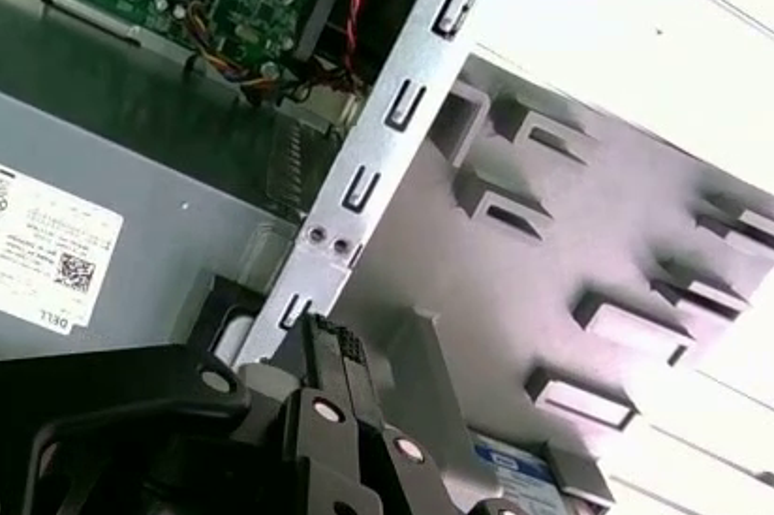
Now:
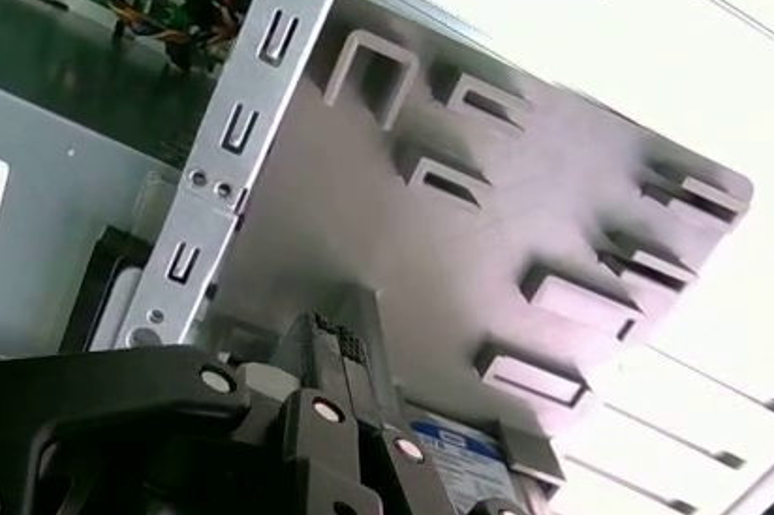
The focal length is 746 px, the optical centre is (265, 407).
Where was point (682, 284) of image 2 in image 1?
[735, 312]
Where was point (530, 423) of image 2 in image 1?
[577, 445]
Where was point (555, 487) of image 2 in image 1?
[604, 509]
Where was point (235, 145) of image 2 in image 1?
[355, 204]
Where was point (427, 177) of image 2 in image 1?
[490, 210]
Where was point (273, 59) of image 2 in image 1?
[398, 124]
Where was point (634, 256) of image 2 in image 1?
[688, 285]
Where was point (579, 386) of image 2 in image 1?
[628, 409]
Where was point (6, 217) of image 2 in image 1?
[117, 265]
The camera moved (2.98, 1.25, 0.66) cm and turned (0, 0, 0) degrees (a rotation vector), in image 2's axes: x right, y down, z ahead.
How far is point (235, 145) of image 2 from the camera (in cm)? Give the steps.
Same point in image 1: (355, 204)
Lens distortion: small
Corrected for the turn = (355, 204) rotated by (0, 0, 0) degrees = (355, 204)
Parallax in x = 355 − 235 = 120 px
Pixels from centre = 355 − 265 = 90 px
Depth = (focal length × move right − pixels from centre × move ahead) / parallax = (746 × 2.98 − 90 × 0.66) / 120 = (2223.08 − 59.4) / 120 = 2163.68 / 120 = 18.0 cm
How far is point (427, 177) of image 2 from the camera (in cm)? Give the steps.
Same point in image 1: (490, 210)
Lens distortion: small
Corrected for the turn = (490, 210) rotated by (0, 0, 0) degrees = (490, 210)
Parallax in x = 490 − 427 = 63 px
Pixels from centre = 490 − 265 = 225 px
Depth = (focal length × move right − pixels from centre × move ahead) / parallax = (746 × 2.98 − 225 × 0.66) / 63 = (2223.08 − 148.5) / 63 = 2074.58 / 63 = 32.9 cm
